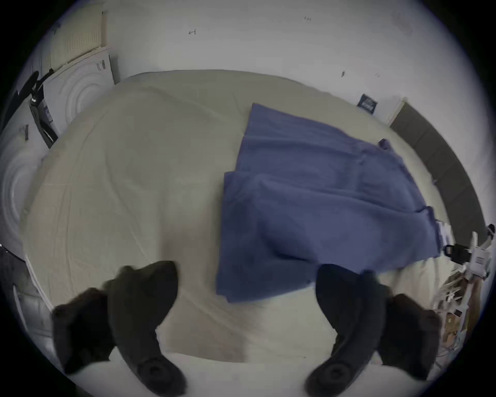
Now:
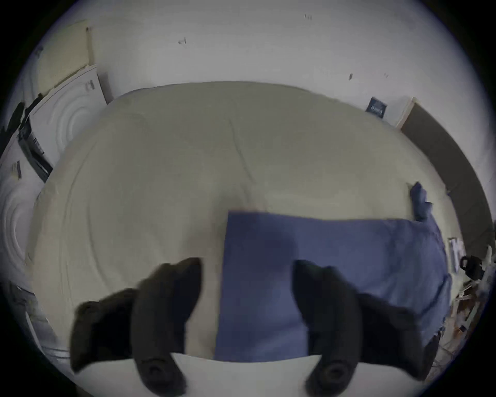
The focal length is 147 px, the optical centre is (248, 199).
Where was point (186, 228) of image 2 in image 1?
[196, 145]
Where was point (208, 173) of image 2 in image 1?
[216, 118]
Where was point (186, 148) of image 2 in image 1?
[197, 106]
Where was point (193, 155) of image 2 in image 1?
[203, 109]
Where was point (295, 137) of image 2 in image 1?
[284, 108]
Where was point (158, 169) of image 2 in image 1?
[175, 116]
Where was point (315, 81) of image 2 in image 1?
[309, 75]
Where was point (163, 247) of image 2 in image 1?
[176, 156]
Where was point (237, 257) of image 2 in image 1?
[235, 161]
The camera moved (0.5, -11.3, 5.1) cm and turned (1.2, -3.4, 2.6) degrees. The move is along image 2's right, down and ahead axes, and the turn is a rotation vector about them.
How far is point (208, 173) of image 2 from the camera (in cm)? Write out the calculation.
Match in image 1: (216, 118)
Lens distortion: too large to triangulate
Depth by eye: about 21.7 cm
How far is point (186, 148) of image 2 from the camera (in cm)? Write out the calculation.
Match in image 1: (197, 106)
Lens distortion: too large to triangulate
Depth by eye: about 24.7 cm
